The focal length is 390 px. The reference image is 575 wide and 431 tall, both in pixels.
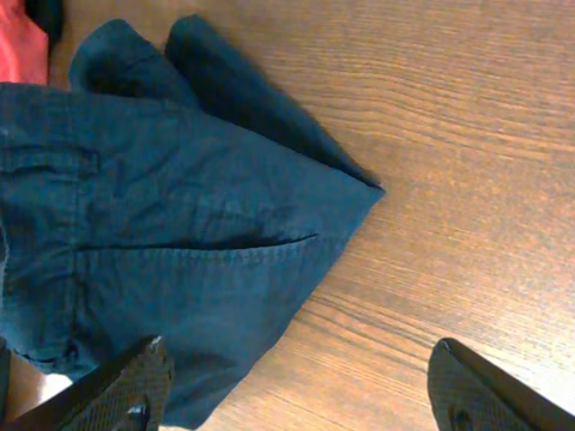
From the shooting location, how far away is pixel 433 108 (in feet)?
0.922

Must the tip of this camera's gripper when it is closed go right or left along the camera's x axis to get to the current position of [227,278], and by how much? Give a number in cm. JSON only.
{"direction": "left", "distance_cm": 4.6}

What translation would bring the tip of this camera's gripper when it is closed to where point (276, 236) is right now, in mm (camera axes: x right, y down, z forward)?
(-11, -19, 196)

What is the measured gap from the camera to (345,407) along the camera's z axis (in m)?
0.312

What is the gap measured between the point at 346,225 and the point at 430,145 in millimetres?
85

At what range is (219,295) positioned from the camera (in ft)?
0.930

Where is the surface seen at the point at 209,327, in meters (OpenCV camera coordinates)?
(-0.057, 0.082, 0.286)

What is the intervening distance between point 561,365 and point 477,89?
199mm

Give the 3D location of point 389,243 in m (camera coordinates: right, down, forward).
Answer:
(0.079, 0.022, 0.296)

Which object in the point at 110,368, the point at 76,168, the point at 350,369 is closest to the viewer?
the point at 110,368

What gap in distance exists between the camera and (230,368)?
30.0 centimetres

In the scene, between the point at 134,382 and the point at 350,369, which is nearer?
the point at 134,382

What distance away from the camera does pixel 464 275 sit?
0.277m

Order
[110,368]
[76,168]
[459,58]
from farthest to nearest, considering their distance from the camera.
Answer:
[459,58] > [76,168] > [110,368]

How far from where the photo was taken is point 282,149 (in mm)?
288

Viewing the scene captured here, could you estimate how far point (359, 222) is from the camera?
11.68 inches

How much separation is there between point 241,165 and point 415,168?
129 millimetres

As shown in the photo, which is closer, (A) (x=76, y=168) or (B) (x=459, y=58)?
(A) (x=76, y=168)

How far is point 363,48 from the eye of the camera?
0.979 feet

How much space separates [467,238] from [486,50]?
0.437 feet

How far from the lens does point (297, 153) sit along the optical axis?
291 mm

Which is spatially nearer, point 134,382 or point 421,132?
point 134,382

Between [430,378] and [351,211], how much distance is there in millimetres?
203

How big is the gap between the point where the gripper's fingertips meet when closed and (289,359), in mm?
250

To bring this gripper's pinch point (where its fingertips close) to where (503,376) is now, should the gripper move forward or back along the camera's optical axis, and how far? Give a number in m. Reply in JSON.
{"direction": "back", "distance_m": 0.025}

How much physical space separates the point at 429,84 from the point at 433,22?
0.148 ft

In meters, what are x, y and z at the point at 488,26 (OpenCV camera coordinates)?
(0.141, -0.132, 0.266)
